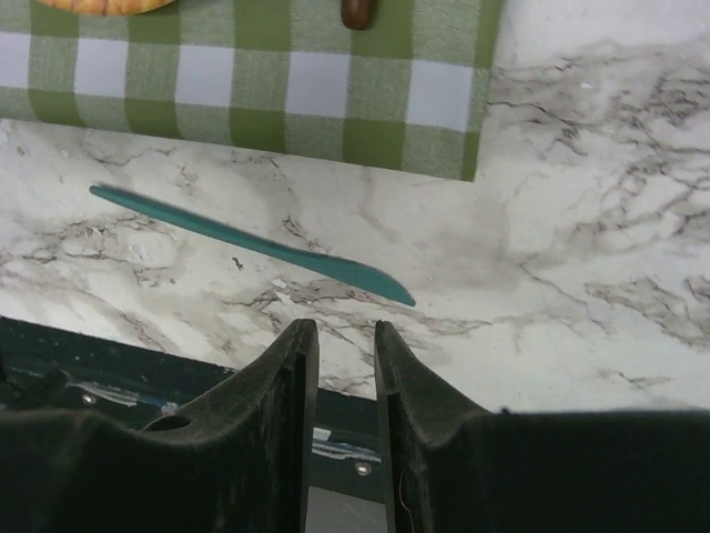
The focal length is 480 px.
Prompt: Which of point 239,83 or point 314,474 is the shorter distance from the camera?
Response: point 239,83

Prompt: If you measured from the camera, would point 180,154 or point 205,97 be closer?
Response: point 205,97

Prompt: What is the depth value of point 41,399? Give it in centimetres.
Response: 40.1

